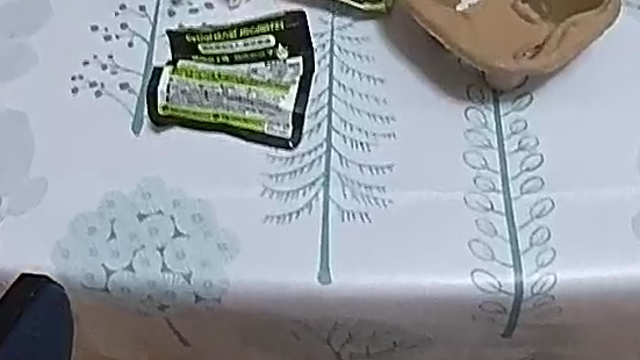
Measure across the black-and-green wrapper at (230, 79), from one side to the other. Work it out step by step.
Actual size ≈ 6.1 cm
Edge pixels: (221, 134), (240, 21)
Size in the image = √((240 − 221)² + (134 − 21)²) = 115 px
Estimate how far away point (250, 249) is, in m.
0.32
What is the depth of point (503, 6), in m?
0.40
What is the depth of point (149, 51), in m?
0.39
